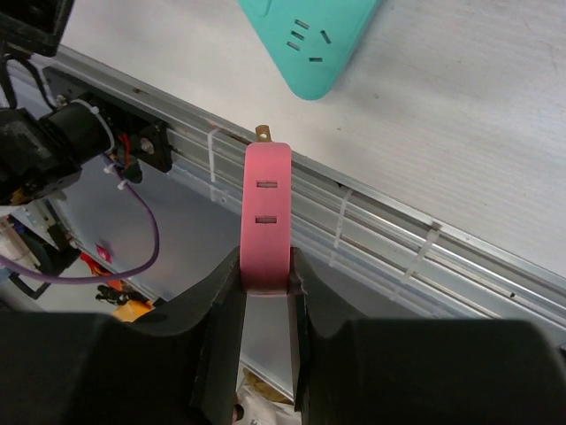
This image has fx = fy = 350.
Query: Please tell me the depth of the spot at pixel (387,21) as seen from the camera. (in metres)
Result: 0.188
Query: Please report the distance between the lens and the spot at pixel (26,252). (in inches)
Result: 49.2
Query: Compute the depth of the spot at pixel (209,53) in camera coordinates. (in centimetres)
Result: 27.1
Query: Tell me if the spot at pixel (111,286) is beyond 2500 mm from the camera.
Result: No.
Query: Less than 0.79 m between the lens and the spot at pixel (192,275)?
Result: Yes.
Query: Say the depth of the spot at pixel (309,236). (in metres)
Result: 0.348
